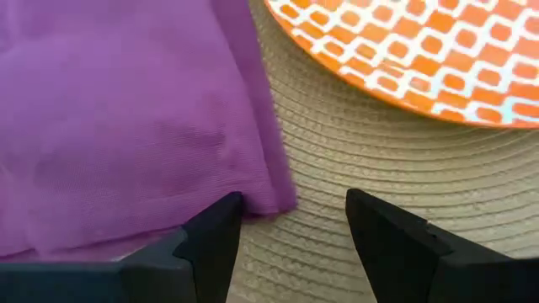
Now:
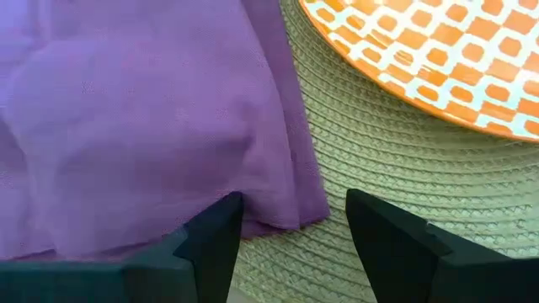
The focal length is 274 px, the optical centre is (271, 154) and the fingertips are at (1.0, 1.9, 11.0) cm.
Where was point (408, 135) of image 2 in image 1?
[371, 125]
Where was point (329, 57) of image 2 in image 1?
[295, 53]
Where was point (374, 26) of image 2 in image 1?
[337, 21]
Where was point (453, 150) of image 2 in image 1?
[414, 138]
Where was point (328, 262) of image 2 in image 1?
[296, 250]
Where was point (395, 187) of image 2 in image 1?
[361, 176]
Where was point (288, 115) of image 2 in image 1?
[257, 111]
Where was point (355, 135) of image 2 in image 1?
[323, 127]
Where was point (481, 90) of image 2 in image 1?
[438, 80]
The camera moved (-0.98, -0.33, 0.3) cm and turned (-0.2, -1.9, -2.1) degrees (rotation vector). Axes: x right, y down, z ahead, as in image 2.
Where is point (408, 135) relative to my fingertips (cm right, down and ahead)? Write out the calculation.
Same point in image 1: (371, 125)
Lens distortion: small
Corrected for the turn = (371, 125) rotated by (0.2, 1.9, 2.1) degrees = (382, 128)
Shift in x = 382 - 408 = -26 px
Pixels from centre = 382 - 271 = 111 px
Depth = (focal length × move right - pixels from centre × move ahead) / shift = (274 × (-0.98) - 111 × 0.3) / (-26) = (-268.52 - 33.3) / (-26) = -301.82 / (-26) = 11.6 cm
Right of the camera = (x - centre x) × depth / focal length = (408 - 271) × 11.6 / 274 = 5.8 cm
Down from the camera = (y - centre y) × depth / focal length = (135 - 154) × 11.6 / 274 = -0.8 cm
From the fingertips = (right, down, depth) - fingertips = (5.8, -0.8, 11.6) - (1.0, 1.9, 11.0) = (4.8, -2.7, 0.6) cm
Between the fingers? no
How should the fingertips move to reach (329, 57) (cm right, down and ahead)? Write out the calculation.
Same point in image 1: (295, 53)
Lens distortion: small
Corrected for the turn = (295, 53) rotated by (0.2, 1.9, 2.1) degrees = (308, 53)
Shift in x = 308 - 329 = -21 px
Pixels from centre = 308 - 271 = 37 px
Depth = (focal length × move right - pixels from centre × move ahead) / shift = (274 × (-0.98) - 37 × 0.3) / (-21) = (-268.52 - 11.1) / (-21) = -279.62 / (-21) = 13.3 cm
Right of the camera = (x - centre x) × depth / focal length = (329 - 271) × 13.3 / 274 = 2.8 cm
Down from the camera = (y - centre y) × depth / focal length = (57 - 154) × 13.3 / 274 = -4.7 cm
From the fingertips = (right, down, depth) - fingertips = (2.8, -4.7, 13.3) - (1.0, 1.9, 11.0) = (1.8, -6.6, 2.3) cm
Between the fingers? no
